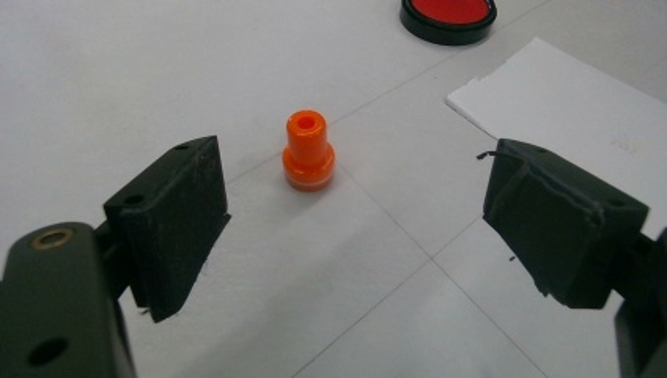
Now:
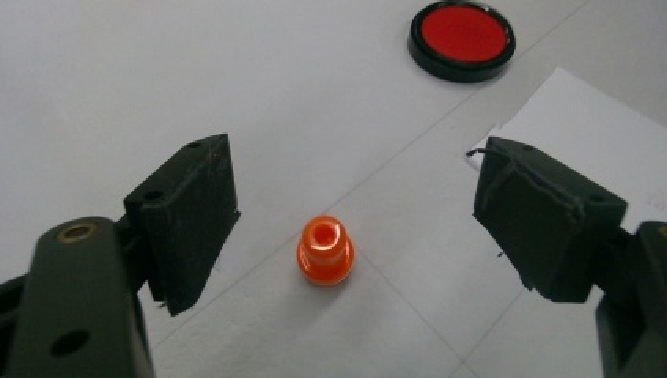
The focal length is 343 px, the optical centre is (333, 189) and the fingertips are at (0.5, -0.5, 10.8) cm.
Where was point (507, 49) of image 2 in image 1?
[489, 15]
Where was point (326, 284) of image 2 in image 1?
[307, 185]
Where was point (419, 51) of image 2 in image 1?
[408, 16]
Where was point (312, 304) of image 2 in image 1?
[293, 205]
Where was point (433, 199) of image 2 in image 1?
[413, 130]
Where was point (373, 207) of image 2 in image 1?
[357, 132]
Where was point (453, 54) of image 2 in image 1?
[439, 17]
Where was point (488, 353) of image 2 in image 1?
[456, 254]
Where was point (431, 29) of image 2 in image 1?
out of view
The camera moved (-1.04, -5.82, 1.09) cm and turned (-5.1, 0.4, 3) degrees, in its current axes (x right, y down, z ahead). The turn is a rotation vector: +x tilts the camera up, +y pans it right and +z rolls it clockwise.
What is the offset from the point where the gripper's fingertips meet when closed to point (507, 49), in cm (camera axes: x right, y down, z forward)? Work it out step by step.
In image 1: (489, 15)
Lens distortion: small
Without the rotation = (489, 15) rotated by (5.1, -0.4, -3) degrees = (484, -33)
Disparity in y = -33 - 49 = -82 px
Pixels from centre = -33 - 189 = -222 px
Depth = (focal length * move down - pixels from centre * move ahead) / disparity = (343 * (-5.82) - (-222) * 1.09) / (-82) = (-1996.26 - (-241.98)) / (-82) = -1754.28 / (-82) = 21.4 cm
Right of the camera = (x - centre x) * depth / focal length = (507 - 333) * 21.4 / 343 = 10.9 cm
Down from the camera = (y - centre y) * depth / focal length = (49 - 189) * 21.4 / 343 = -8.7 cm
From the fingertips = (right, down, depth) - fingertips = (10.9, -8.7, 21.4) - (0.5, -0.5, 10.8) = (10.4, -8.2, 10.6) cm
Between the fingers? no
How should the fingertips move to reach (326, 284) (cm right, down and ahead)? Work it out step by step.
In image 1: (307, 185)
Lens distortion: small
Without the rotation = (307, 185) rotated by (5.1, -0.4, -3) degrees = (303, 156)
Disparity in y = 156 - 284 = -128 px
Pixels from centre = 156 - 189 = -33 px
Depth = (focal length * move down - pixels from centre * move ahead) / disparity = (343 * (-5.82) - (-33) * 1.09) / (-128) = (-1996.26 - (-35.97)) / (-128) = -1960.29 / (-128) = 15.3 cm
Right of the camera = (x - centre x) * depth / focal length = (326 - 333) * 15.3 / 343 = -0.3 cm
Down from the camera = (y - centre y) * depth / focal length = (284 - 189) * 15.3 / 343 = 4.2 cm
From the fingertips = (right, down, depth) - fingertips = (-0.3, 4.2, 15.3) - (0.5, -0.5, 10.8) = (-0.8, 4.7, 4.5) cm
Between the fingers? no
